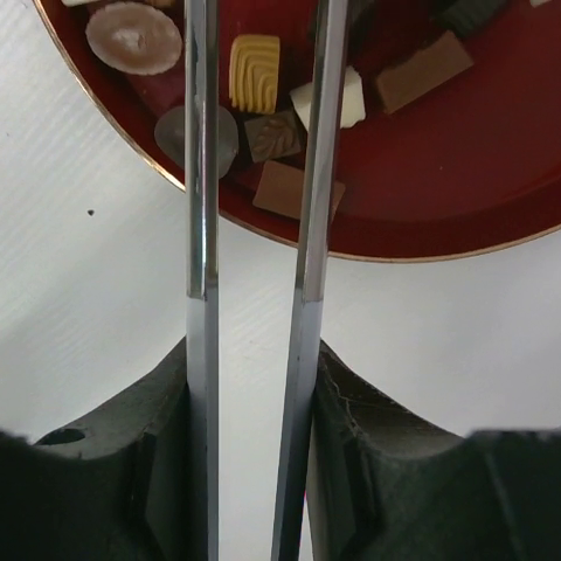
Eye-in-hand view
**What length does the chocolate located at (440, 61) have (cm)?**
approx. 3.5 centimetres

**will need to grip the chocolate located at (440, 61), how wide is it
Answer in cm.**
approx. 1.4 centimetres

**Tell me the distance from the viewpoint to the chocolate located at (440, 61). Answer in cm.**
approx. 19.2 centimetres

